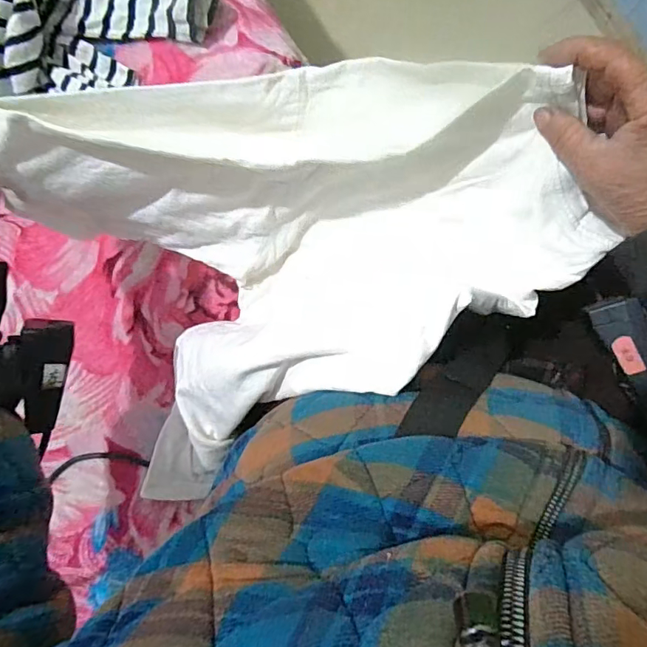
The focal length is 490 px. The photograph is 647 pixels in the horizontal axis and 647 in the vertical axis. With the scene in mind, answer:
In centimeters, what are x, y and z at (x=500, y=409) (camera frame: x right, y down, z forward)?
(11.0, 5.3, 29.9)

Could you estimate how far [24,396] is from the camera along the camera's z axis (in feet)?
1.103

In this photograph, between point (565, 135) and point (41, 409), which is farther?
point (41, 409)

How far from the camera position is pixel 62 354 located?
35.1cm

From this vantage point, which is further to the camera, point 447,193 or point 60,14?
point 60,14

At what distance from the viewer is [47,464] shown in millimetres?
482

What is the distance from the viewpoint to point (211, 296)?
47.7cm

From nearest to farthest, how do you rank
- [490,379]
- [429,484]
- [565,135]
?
[429,484] → [565,135] → [490,379]

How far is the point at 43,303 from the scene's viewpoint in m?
0.494

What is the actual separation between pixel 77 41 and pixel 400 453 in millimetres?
472

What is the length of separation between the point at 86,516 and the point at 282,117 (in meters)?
0.404

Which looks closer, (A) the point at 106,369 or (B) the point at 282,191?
(B) the point at 282,191

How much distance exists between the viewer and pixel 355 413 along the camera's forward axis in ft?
1.001

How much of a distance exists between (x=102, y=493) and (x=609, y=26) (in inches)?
42.70

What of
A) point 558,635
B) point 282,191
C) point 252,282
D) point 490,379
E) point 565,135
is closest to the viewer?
point 558,635

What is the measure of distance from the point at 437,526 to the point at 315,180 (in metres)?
0.253

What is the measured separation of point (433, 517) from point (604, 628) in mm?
101

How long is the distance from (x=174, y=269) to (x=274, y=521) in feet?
1.022

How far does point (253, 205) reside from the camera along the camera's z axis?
1.262ft

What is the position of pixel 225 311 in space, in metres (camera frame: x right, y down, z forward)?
(-0.092, -0.013, 0.480)

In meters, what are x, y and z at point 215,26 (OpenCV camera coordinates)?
(-0.101, -0.283, 0.462)

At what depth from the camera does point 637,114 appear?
25.1 centimetres

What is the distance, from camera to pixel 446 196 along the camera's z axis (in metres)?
0.362
